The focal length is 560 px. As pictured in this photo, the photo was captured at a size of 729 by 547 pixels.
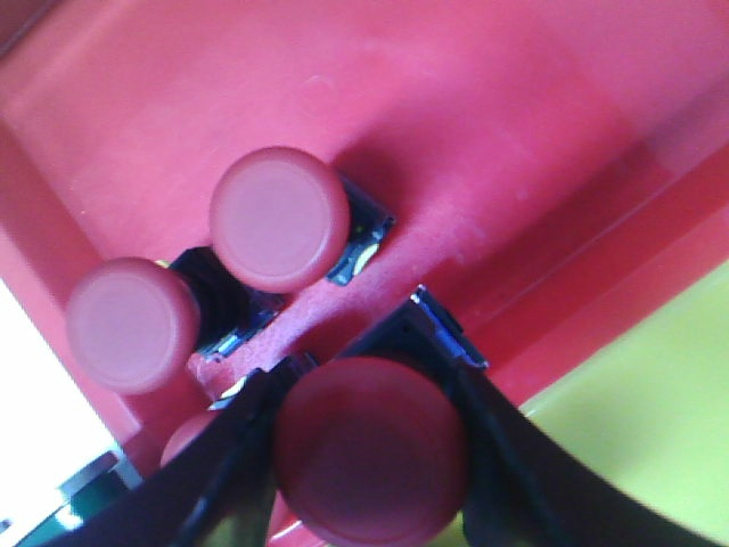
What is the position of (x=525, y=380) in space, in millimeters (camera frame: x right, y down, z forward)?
(53, 39, 183)

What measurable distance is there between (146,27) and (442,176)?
136 millimetres

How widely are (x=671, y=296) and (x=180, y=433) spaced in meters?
0.151

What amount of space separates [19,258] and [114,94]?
0.077 meters

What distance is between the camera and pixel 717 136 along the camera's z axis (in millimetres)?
196

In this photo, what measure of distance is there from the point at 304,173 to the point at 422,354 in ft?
0.181

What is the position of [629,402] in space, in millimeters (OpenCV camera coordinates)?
(99, 52, 208)

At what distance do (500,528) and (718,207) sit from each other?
0.456 feet

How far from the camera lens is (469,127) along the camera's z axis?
0.692 ft

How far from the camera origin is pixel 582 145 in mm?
204

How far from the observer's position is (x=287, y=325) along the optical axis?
8.91 inches

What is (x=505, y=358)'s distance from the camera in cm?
18.6

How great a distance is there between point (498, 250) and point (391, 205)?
0.144ft

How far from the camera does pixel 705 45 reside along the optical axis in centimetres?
19.6

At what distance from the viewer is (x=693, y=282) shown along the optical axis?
0.174 meters

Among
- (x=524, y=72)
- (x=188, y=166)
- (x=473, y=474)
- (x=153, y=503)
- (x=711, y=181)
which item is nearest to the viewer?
(x=153, y=503)

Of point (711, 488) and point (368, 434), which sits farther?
point (711, 488)

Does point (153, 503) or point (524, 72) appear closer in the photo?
point (153, 503)

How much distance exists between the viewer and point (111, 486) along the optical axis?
7.06 inches

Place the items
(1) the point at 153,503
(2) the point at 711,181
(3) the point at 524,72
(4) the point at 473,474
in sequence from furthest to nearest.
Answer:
(3) the point at 524,72
(2) the point at 711,181
(4) the point at 473,474
(1) the point at 153,503

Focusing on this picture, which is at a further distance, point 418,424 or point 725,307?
point 725,307

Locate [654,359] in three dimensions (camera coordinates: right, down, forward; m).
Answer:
(0.107, 0.036, 0.206)

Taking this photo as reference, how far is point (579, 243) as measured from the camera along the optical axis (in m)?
0.206
